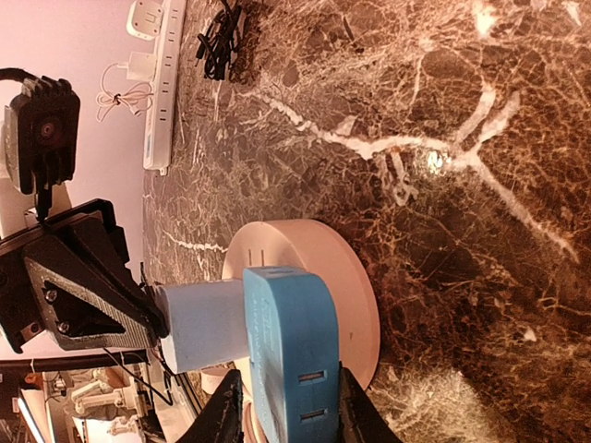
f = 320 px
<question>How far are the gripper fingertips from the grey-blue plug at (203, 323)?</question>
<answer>5.8 cm.</answer>
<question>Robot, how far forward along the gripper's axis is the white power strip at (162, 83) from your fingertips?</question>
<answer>38.4 cm.</answer>
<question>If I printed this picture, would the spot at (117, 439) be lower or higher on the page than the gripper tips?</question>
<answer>Lower.</answer>
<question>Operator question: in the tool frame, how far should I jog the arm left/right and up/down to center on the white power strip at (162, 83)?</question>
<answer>18.1 cm left, 9.4 cm up.</answer>
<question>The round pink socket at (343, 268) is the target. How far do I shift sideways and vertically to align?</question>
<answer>2.2 cm right, 1.7 cm up.</answer>
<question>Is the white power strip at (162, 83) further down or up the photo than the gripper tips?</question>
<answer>Up.</answer>
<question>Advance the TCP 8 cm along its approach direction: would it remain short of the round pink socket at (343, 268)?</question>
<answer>No.</answer>
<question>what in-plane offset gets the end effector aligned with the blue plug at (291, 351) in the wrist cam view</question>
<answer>0.1 cm right, 2.3 cm up.</answer>
